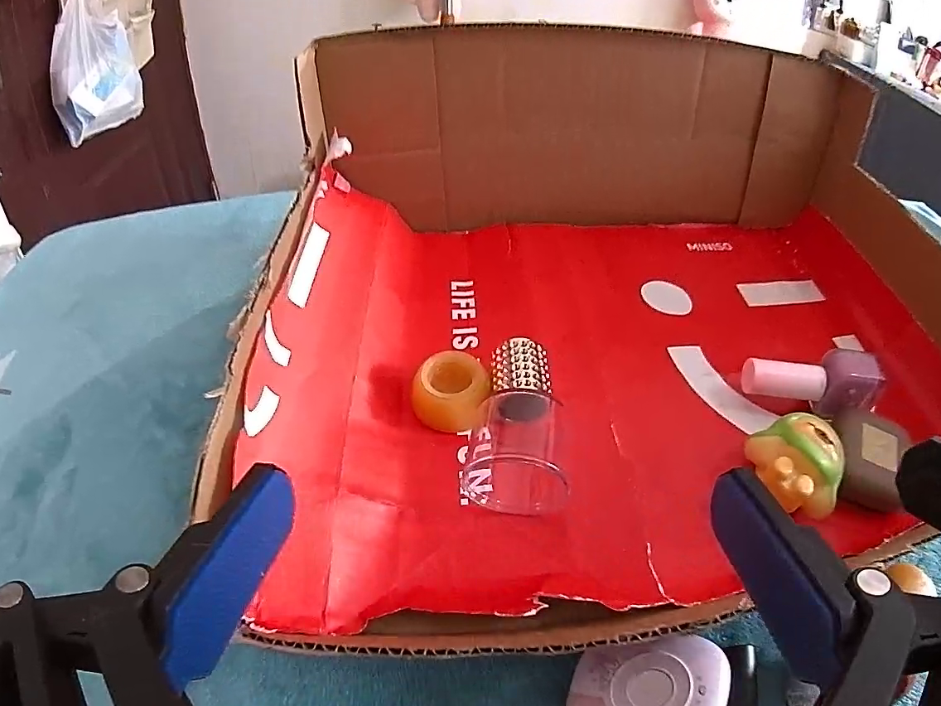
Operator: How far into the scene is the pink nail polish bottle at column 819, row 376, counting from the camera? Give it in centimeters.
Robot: 21.1 cm
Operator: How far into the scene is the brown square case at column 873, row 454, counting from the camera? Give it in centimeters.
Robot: 18.4 cm
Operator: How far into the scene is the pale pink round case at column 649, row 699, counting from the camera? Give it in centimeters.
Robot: 11.9 cm
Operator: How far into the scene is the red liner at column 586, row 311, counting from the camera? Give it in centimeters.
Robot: 27.8 cm
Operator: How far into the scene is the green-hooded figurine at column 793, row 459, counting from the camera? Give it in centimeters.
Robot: 17.0 cm
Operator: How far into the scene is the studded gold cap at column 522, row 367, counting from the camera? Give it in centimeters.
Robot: 21.7 cm
